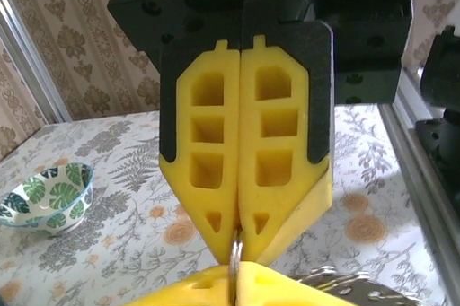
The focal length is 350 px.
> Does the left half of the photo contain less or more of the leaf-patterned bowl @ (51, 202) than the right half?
more
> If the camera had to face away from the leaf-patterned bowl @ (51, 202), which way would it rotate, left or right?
right
